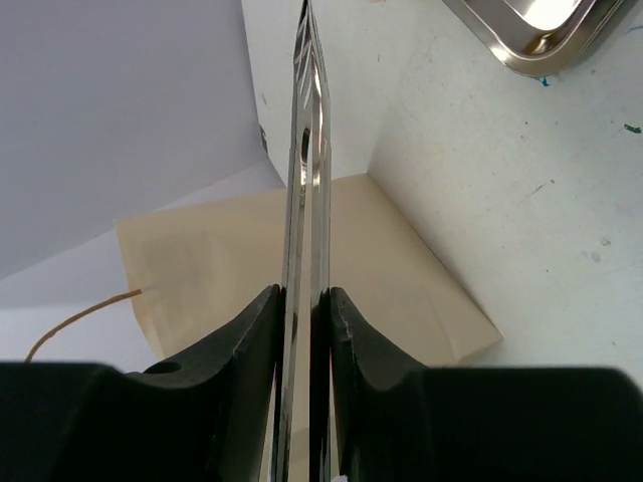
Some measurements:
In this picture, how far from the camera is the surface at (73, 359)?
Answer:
949 mm
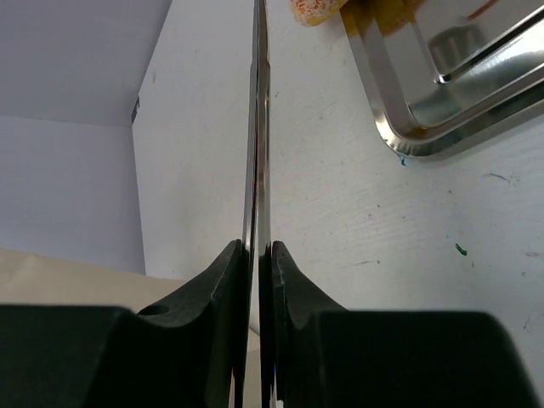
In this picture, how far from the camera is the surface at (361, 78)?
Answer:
239 mm
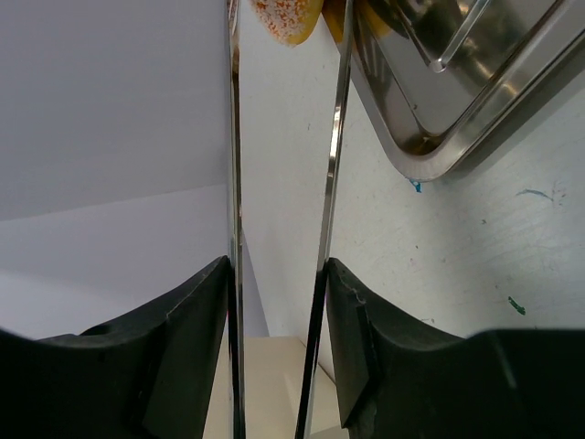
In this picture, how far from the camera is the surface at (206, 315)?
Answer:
107 mm
